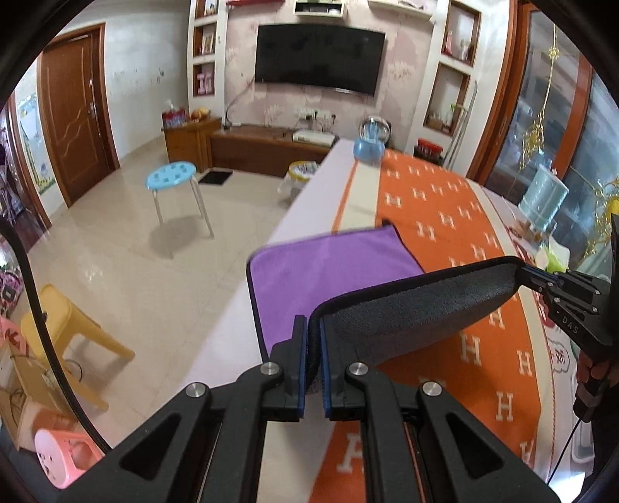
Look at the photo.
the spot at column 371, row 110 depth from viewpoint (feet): 6
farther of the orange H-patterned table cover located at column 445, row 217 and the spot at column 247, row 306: orange H-patterned table cover located at column 445, row 217
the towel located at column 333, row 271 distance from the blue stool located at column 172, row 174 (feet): 4
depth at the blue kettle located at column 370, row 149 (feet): 2
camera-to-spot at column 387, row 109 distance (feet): 6
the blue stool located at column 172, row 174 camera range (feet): 4
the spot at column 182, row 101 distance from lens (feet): 9
